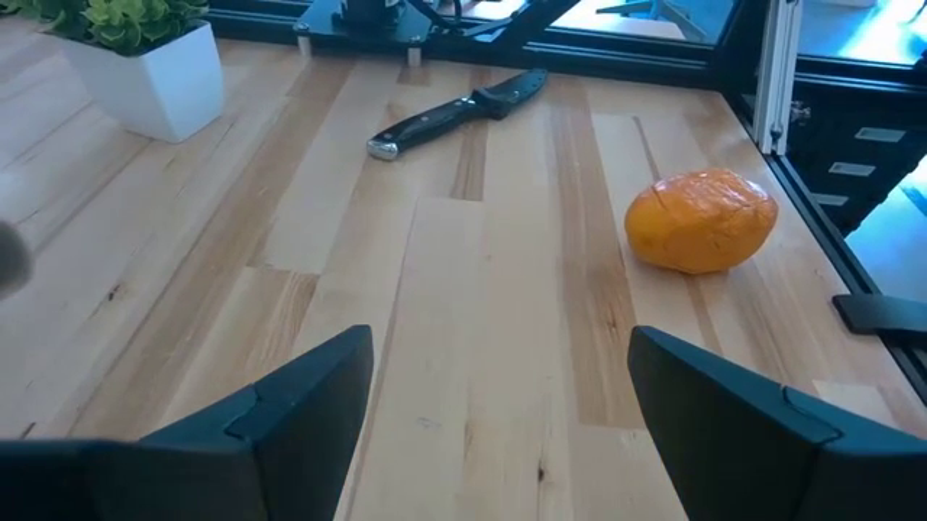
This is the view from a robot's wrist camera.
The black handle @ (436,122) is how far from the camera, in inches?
14.4 inches.
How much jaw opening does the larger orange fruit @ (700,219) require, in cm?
5.9 centimeters.
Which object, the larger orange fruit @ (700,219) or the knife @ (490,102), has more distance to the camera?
The knife.
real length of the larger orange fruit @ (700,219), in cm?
8.5 centimeters.
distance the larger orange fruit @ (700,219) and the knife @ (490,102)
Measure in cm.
20.7 centimeters.
